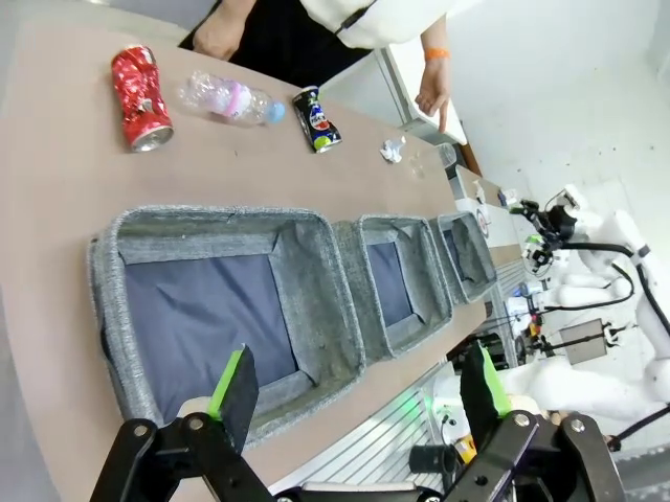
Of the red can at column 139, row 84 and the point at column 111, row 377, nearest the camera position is the point at column 111, row 377.
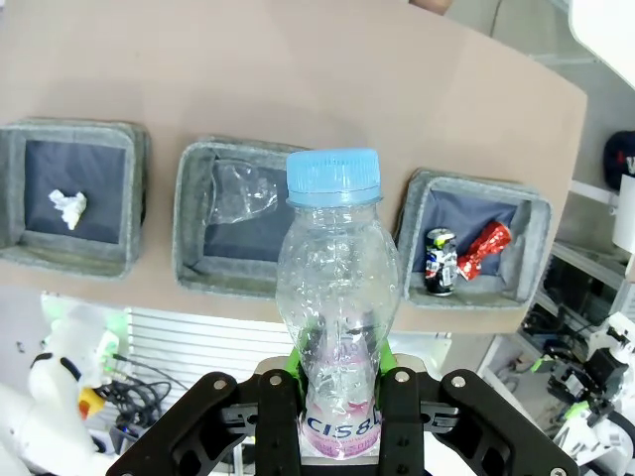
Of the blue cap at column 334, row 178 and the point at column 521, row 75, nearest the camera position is the blue cap at column 334, row 178.
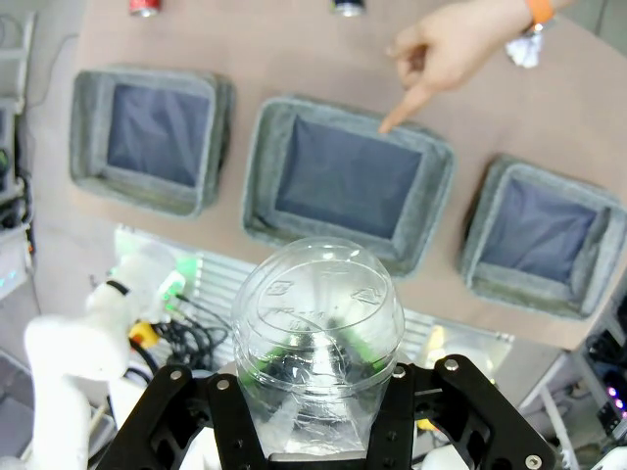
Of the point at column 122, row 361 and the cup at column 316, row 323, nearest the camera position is the cup at column 316, row 323.
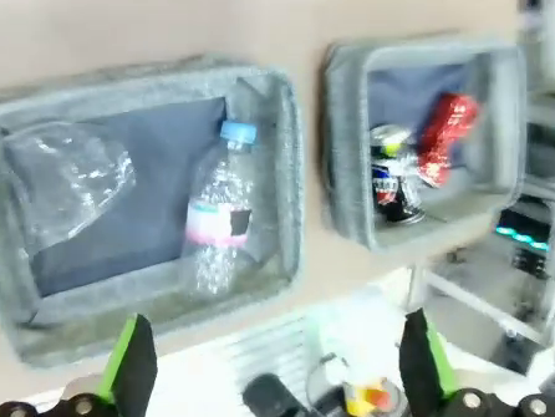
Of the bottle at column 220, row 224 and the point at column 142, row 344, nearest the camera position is the point at column 142, row 344.
